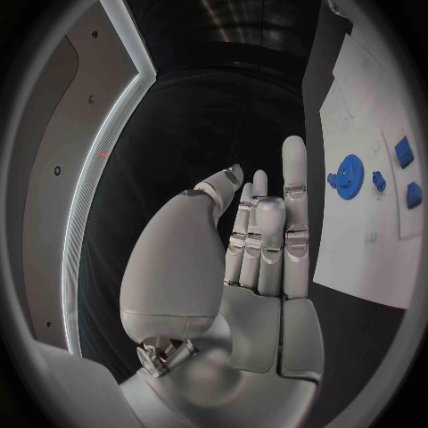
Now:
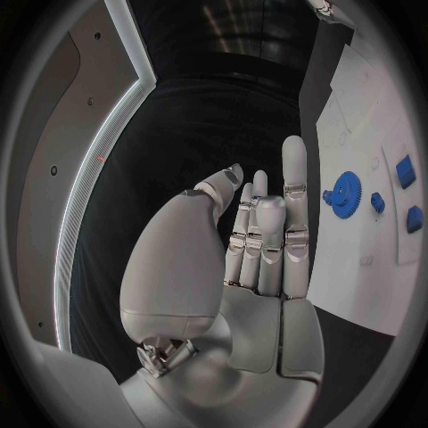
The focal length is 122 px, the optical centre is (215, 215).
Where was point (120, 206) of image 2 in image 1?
[125, 200]
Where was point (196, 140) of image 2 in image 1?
[199, 130]
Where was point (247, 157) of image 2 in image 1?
[251, 145]
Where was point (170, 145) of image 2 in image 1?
[173, 137]
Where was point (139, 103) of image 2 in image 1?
[140, 98]
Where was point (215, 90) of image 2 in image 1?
[216, 80]
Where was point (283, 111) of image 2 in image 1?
[285, 98]
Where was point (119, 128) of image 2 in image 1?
[120, 124]
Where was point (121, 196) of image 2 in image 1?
[126, 191]
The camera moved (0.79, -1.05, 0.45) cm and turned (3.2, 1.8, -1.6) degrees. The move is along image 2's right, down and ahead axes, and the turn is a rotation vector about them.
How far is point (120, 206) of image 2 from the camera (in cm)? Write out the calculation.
Same point in image 1: (125, 200)
Lens distortion: too large to triangulate
Depth ≈ 70.3 cm
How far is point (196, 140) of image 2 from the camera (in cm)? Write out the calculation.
Same point in image 1: (199, 130)
Lens distortion: too large to triangulate
Depth ≈ 67.9 cm
